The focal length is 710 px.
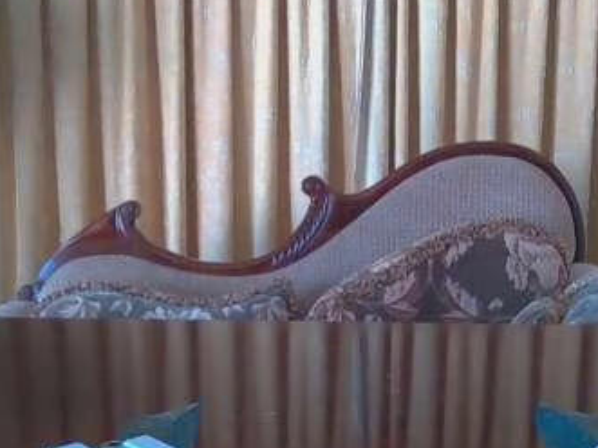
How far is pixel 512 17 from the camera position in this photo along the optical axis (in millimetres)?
2611

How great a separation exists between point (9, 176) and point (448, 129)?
5.525ft

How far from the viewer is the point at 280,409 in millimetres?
640

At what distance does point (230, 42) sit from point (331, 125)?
47.9cm

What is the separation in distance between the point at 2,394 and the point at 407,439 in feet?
1.285

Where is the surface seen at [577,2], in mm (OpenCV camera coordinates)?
(1026, -816, 2578)

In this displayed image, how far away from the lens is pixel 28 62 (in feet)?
8.867

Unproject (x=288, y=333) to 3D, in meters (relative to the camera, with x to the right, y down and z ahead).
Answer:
(-0.013, 0.139, 0.895)

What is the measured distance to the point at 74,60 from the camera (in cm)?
269.8

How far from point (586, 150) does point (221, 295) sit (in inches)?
58.57

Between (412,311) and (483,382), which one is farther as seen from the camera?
(412,311)

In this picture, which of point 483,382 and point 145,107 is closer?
point 483,382

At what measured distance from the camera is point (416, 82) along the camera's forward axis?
2.652 metres

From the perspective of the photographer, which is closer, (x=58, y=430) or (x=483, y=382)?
(x=58, y=430)

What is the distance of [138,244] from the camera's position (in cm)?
219.3

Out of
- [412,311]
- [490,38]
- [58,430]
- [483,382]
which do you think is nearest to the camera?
[58,430]

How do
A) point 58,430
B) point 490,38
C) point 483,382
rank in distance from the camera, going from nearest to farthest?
point 58,430 → point 483,382 → point 490,38

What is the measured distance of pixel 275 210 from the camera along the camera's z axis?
2.695 meters

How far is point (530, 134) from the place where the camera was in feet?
8.617

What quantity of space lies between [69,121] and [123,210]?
0.723 metres

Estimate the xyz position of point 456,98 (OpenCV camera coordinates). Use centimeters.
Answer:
(59.6, -47.3, 266.1)

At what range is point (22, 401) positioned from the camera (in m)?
0.669

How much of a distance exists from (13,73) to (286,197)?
111.7 centimetres
